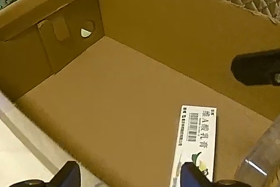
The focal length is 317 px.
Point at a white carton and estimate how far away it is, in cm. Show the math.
Location: (194, 151)
Endpoints: (173, 160), (214, 167)
Size in pixels = √((214 − 173)² + (167 − 160)²) = 42 px
Actual size ≈ 4.0 cm
Depth = focal length × actual size ÷ size in pixels = 317 × 4.0 ÷ 42 = 30.2 cm
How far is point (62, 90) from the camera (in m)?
0.42
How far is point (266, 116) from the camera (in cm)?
35.0
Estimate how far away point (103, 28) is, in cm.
48.1
